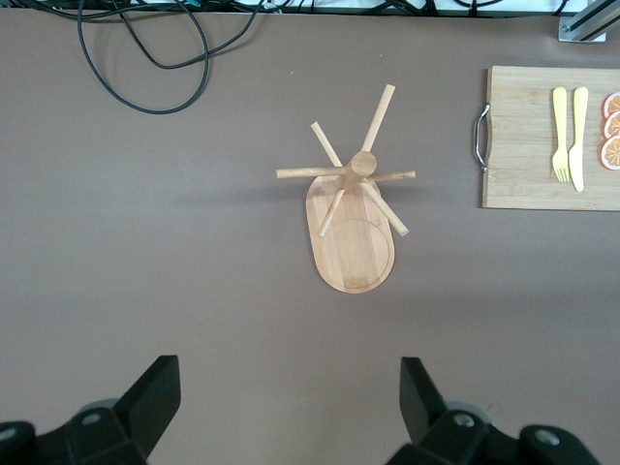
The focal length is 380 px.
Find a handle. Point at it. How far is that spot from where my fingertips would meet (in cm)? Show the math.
Where the fingertips would meet: pixel (289, 378), depth ≈ 16.4 cm
Handle: pixel (558, 92), depth ≈ 62.6 cm
Forward = object depth - fingertip depth = 62.6 - 16.4 = 46.2 cm
Right of the fingertips ≈ 42.3 cm
Down from the fingertips ≈ -30.5 cm
Straight-line distance = √(forward² + right² + down²) = √(46.2² + 42.3² + (-30.5)²) = 69.7 cm
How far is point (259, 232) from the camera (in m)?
0.654
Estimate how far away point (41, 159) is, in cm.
64.3
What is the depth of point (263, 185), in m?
0.651
